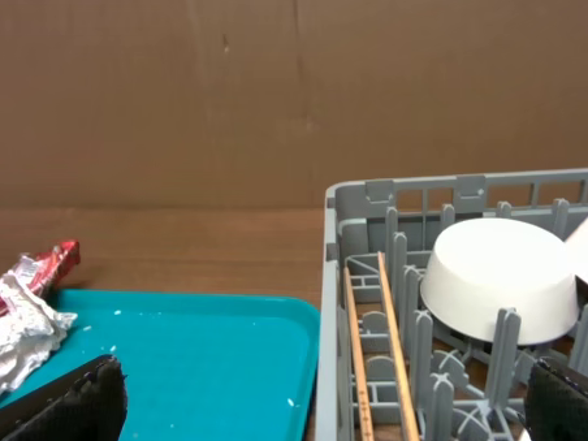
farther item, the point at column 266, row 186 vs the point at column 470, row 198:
The point at column 266, row 186.
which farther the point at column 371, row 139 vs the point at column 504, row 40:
The point at column 371, row 139.
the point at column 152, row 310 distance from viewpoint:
435 mm.
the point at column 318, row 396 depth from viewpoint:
191 mm.
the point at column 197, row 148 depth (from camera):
642 mm.
